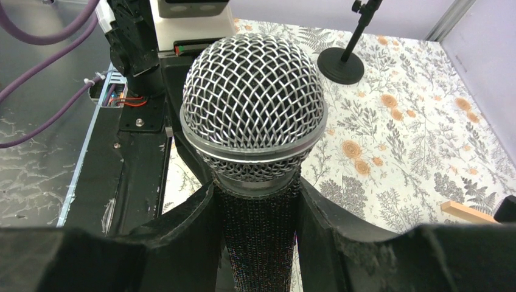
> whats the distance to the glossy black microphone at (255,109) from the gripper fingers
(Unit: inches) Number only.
3.1
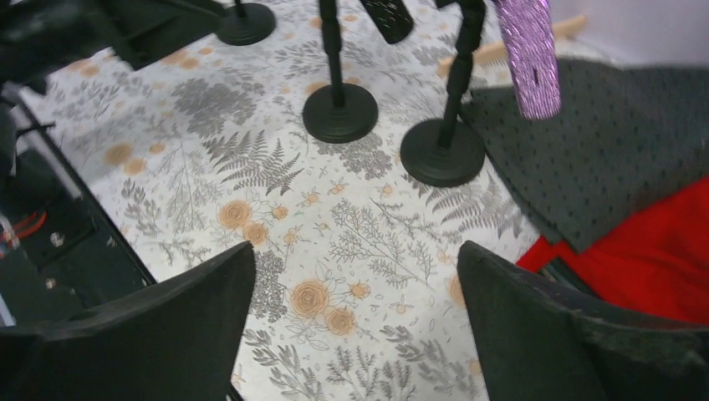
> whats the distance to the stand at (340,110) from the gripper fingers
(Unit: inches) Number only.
15.3
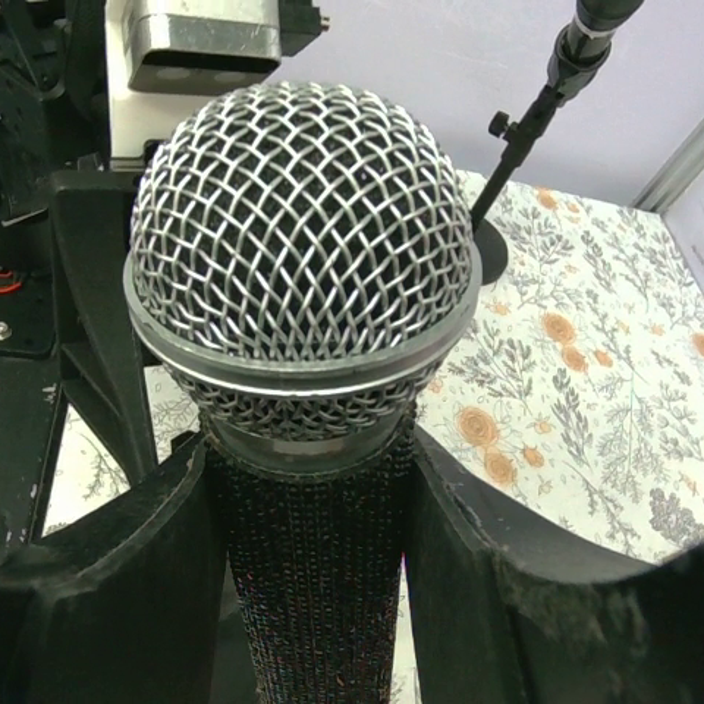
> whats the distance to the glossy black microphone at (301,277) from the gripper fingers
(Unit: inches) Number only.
3.0
